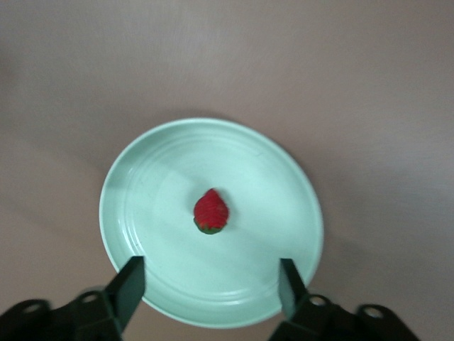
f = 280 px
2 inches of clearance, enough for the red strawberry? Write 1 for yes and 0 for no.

1

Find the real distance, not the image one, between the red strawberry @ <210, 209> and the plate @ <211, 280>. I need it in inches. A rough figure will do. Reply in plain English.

Approximately 3 inches.

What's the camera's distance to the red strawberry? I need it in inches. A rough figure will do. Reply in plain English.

Somewhere near 9 inches.

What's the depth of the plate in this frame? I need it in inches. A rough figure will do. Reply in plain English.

Around 11 inches.

